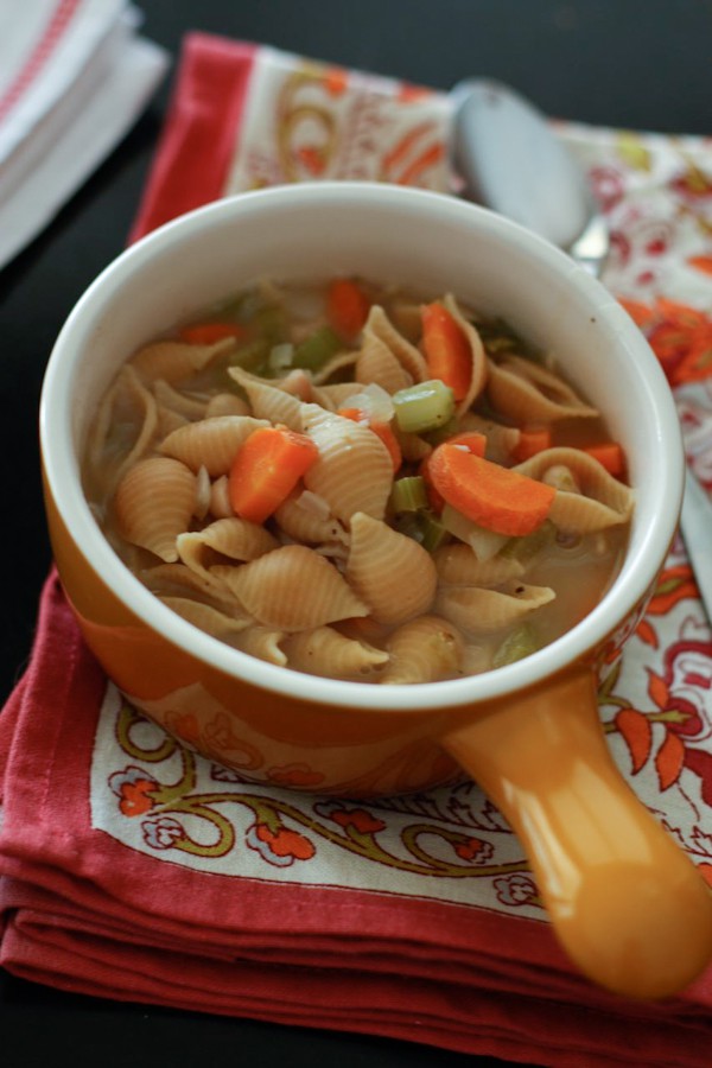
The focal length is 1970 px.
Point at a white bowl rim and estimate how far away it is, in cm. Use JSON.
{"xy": [281, 675], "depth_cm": 33.9}
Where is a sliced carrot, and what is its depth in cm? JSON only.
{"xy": [489, 491], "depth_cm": 37.9}
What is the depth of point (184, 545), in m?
0.369
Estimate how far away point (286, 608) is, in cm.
36.6
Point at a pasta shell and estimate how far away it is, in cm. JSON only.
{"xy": [292, 590], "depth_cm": 36.6}
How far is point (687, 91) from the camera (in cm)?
54.0
